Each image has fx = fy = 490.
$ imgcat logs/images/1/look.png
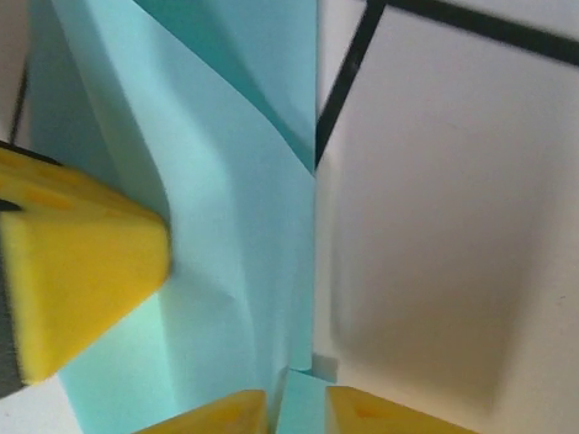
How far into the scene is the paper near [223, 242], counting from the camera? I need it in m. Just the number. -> 0.110
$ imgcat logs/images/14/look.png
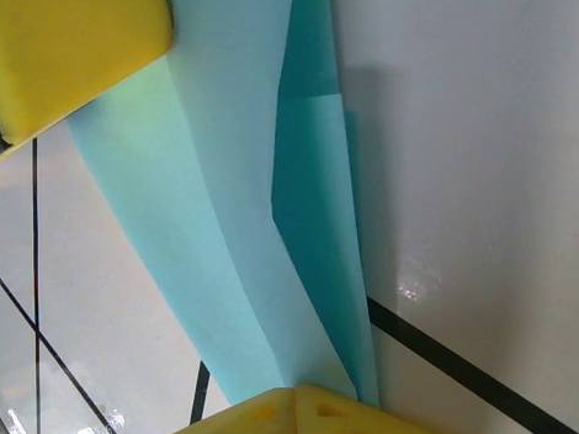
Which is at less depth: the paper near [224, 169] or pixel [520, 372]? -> pixel [520, 372]
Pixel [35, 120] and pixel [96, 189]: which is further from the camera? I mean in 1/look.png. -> pixel [35, 120]
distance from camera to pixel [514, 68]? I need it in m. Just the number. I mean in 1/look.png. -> 0.079
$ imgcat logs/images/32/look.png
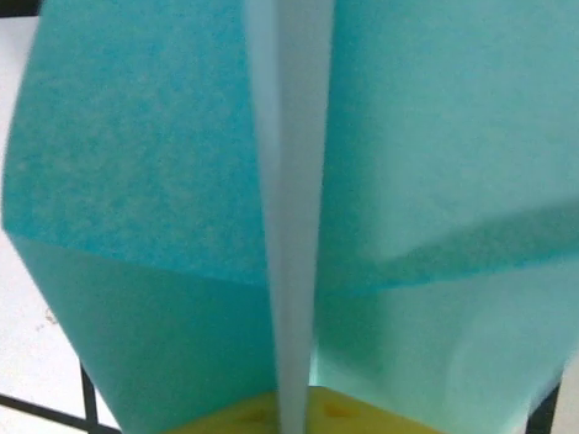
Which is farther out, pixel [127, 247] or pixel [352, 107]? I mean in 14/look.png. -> pixel [127, 247]
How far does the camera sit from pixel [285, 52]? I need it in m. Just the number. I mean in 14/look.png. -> 0.079
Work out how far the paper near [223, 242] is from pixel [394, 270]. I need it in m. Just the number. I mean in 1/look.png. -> 0.040
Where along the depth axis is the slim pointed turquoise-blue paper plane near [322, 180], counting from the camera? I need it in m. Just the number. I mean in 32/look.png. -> 0.087
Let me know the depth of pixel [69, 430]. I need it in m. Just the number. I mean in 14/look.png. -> 0.191
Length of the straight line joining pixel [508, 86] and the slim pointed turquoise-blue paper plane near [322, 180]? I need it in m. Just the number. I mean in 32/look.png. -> 0.034
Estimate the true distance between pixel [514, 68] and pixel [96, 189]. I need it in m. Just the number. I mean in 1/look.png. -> 0.094
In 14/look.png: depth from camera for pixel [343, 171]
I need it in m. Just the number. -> 0.076
